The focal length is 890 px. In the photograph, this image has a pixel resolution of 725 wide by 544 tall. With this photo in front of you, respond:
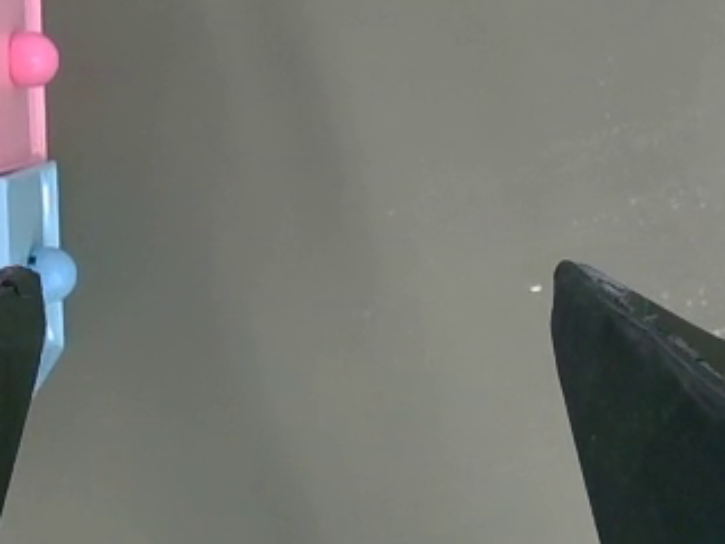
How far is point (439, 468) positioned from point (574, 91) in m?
0.159

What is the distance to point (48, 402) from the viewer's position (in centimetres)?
33.9

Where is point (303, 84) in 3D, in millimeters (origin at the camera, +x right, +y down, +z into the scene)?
(-23, -72, 335)

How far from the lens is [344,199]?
34.3cm

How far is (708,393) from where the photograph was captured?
0.318ft

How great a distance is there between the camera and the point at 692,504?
10.2 cm

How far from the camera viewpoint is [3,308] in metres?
0.128

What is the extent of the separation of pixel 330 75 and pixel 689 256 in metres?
0.162

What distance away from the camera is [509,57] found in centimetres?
34.4

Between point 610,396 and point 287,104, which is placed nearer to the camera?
point 610,396

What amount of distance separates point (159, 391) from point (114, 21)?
144 millimetres

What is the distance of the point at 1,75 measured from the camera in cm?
25.9

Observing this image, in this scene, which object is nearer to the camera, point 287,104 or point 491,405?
point 287,104

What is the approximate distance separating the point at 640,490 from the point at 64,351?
26.5cm

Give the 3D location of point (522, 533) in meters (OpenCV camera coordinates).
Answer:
(0.063, 0.104, 0.373)

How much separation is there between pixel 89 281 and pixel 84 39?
92mm

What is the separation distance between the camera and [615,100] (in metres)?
0.353

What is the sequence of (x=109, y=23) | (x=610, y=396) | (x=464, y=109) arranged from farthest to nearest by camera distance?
1. (x=464, y=109)
2. (x=109, y=23)
3. (x=610, y=396)

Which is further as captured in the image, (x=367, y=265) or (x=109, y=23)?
(x=367, y=265)

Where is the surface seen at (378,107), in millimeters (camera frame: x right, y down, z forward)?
(6, -64, 340)

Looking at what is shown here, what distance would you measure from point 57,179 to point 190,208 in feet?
0.171

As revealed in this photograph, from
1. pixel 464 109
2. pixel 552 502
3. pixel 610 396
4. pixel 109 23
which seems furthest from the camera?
pixel 552 502

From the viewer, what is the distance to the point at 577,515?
1.231 ft
